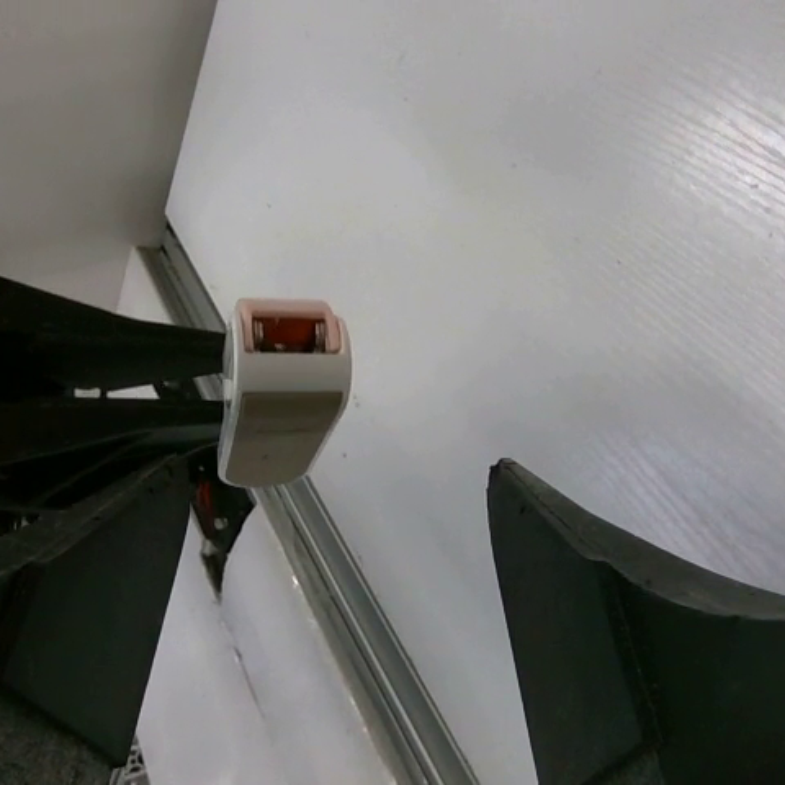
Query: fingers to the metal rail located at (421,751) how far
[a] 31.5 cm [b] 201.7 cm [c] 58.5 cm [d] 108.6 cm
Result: a
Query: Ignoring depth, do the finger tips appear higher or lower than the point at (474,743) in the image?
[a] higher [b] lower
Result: a
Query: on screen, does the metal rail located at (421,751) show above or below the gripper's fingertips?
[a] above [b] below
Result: b
